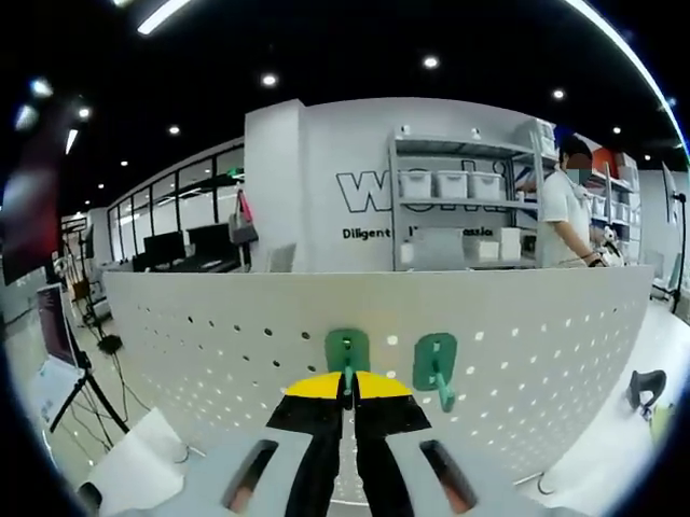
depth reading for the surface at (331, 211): 2.51 metres
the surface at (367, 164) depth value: 2.33 metres
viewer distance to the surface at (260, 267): 2.48 metres
